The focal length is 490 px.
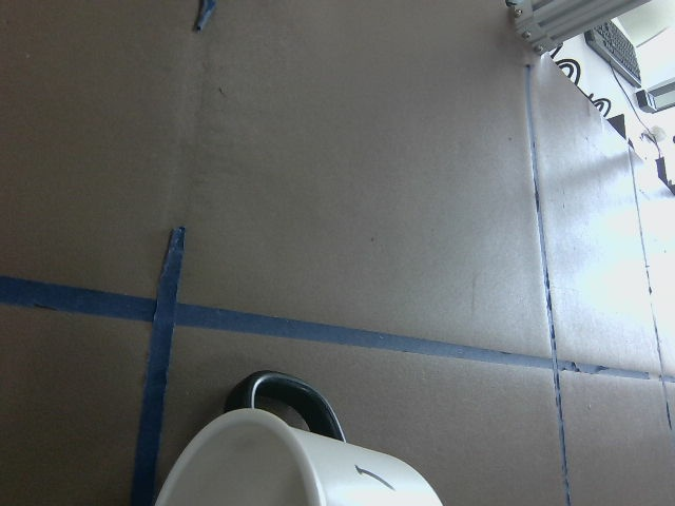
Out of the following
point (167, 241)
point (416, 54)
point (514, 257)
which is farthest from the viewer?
point (514, 257)

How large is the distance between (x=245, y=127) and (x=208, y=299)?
3.83 inches

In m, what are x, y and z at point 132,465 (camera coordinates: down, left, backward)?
(0.084, 0.082, -0.195)

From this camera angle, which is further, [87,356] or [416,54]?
[416,54]

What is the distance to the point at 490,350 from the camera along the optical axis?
1.308 feet

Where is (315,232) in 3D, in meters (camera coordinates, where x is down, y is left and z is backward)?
(-0.013, 0.013, -0.288)

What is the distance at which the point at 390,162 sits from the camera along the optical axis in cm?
35.1

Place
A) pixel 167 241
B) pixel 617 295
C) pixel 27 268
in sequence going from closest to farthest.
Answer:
pixel 27 268 < pixel 167 241 < pixel 617 295

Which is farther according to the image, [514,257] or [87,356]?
[514,257]

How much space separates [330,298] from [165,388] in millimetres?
108

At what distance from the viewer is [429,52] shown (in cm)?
41.8

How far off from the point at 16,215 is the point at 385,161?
0.230m

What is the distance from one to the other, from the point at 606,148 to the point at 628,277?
196 mm

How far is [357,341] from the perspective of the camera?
0.295 meters

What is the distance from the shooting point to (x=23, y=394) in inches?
6.86

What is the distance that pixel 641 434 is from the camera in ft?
2.031

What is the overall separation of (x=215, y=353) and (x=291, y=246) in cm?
7.4

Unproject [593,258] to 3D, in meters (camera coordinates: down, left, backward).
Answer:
(0.005, -0.316, -0.604)

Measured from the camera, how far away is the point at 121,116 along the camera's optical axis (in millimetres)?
218

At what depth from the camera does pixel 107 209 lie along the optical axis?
20.6cm

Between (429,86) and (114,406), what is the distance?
33.6 cm

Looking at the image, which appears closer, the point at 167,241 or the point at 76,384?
the point at 76,384

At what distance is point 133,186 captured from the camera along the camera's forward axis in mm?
216
